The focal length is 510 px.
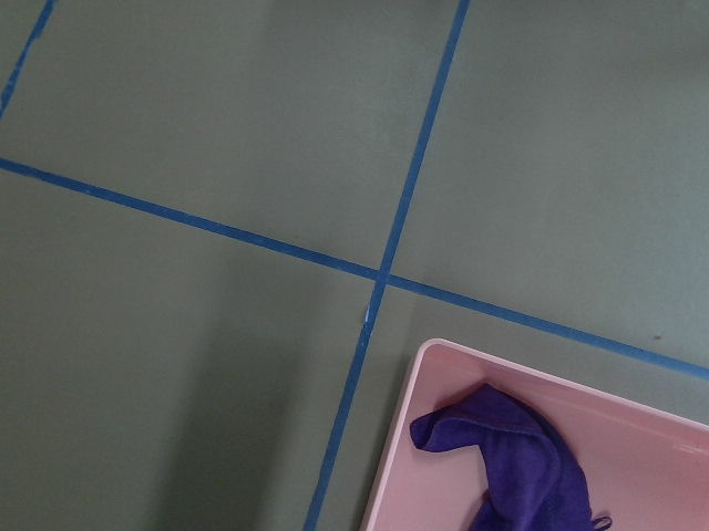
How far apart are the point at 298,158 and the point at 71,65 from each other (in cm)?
24.4

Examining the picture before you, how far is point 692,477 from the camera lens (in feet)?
1.46

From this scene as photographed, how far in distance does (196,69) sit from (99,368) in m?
0.30

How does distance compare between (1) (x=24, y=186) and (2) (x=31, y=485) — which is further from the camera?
(1) (x=24, y=186)

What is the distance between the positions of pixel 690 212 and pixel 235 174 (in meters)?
0.44

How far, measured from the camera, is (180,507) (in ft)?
1.42

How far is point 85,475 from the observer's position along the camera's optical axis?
17.16 inches

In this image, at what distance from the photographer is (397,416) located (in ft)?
1.24

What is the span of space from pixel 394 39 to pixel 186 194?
0.847ft

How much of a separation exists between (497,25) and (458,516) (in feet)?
1.54

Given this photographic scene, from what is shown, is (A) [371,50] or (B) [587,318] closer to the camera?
(B) [587,318]

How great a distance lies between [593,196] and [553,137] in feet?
0.23

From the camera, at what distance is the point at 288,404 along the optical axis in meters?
0.45

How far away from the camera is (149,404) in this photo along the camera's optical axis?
44.7 centimetres

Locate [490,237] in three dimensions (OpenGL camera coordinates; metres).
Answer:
(0.127, 0.025, -0.483)

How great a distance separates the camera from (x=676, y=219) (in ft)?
1.61

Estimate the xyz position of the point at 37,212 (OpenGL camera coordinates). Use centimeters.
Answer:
(-29.6, 4.7, -47.6)

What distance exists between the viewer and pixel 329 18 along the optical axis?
0.52 metres

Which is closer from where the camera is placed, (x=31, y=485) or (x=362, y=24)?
(x=31, y=485)

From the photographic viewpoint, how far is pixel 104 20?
0.51m

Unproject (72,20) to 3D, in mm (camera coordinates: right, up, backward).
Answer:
(-284, 245, -511)
